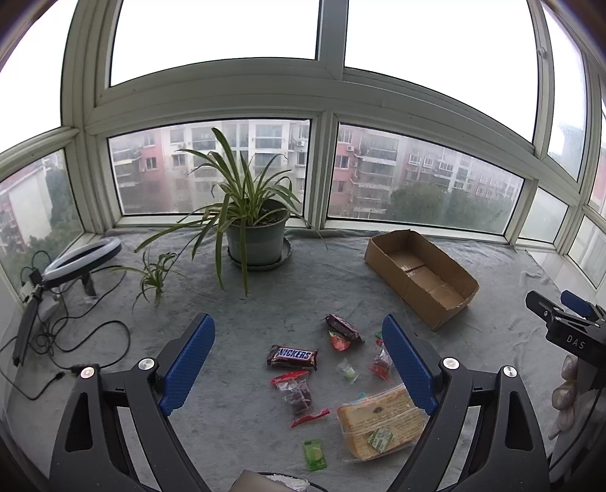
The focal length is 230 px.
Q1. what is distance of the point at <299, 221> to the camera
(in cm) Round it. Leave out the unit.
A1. 66

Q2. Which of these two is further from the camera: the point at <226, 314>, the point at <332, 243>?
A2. point at <332, 243>

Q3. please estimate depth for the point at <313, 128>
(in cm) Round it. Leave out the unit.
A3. 50

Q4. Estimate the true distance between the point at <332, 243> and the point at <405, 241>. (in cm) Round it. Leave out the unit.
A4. 20

